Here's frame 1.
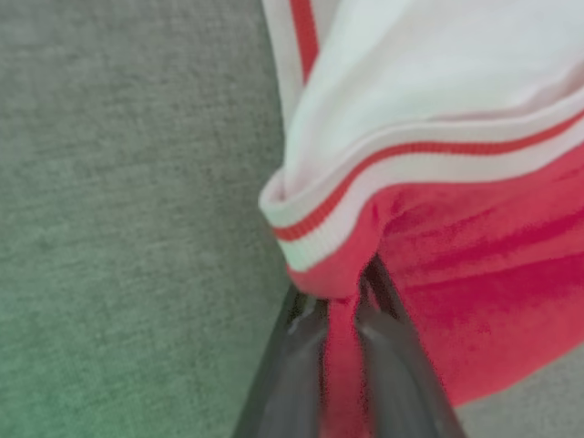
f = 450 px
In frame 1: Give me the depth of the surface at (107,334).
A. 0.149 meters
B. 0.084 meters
B
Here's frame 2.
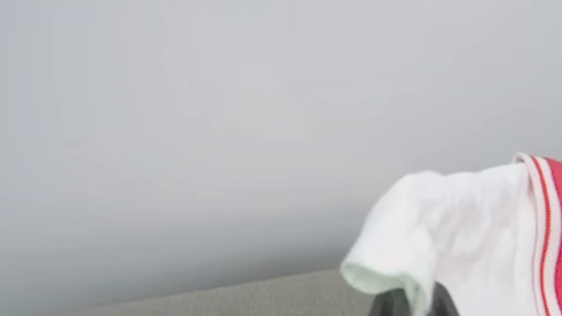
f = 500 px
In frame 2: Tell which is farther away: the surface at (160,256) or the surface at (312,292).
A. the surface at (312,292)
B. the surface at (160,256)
B
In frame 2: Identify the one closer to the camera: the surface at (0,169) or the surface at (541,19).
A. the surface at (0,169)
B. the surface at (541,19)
B
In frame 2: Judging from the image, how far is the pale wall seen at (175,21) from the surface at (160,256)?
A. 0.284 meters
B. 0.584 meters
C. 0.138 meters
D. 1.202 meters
A
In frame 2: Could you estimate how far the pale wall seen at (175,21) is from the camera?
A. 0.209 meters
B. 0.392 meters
B
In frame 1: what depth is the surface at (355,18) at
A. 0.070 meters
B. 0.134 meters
A
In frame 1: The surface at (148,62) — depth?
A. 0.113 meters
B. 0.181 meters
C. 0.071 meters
C
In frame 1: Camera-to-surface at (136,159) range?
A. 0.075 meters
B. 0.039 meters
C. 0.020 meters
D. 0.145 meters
A
